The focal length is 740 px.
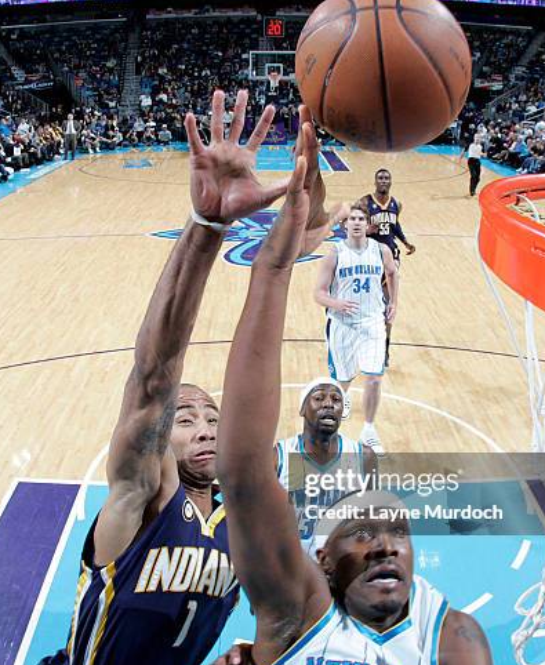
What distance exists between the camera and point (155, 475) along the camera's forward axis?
2.07m

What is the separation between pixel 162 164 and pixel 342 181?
5548mm

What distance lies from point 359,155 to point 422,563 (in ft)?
67.4

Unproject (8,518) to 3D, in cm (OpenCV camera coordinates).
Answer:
(-173, 122, 488)

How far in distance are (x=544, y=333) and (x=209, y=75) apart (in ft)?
87.1

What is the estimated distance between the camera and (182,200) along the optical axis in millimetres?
15462

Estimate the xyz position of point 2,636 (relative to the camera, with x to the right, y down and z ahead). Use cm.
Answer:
(-143, 160, 389)

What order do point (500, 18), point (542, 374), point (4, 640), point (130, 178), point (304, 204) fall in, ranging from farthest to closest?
1. point (500, 18)
2. point (130, 178)
3. point (542, 374)
4. point (4, 640)
5. point (304, 204)

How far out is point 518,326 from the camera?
8159 millimetres

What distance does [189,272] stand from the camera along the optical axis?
1730 mm

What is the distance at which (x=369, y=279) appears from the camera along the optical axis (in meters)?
5.75

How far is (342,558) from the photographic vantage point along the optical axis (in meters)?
1.73

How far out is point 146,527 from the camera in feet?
7.01

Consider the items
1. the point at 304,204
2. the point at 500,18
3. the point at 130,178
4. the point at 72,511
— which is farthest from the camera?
the point at 500,18

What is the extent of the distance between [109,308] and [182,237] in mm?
7287

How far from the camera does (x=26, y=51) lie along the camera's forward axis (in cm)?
3101

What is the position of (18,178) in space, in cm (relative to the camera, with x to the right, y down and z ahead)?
(-612, -371, 1812)

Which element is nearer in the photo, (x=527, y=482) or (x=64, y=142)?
(x=527, y=482)

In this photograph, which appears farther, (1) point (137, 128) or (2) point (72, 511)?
(1) point (137, 128)

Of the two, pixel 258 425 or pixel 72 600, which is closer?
pixel 258 425

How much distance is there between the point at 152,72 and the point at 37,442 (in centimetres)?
2753

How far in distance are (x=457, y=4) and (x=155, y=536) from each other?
110 feet

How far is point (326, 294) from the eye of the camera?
224 inches
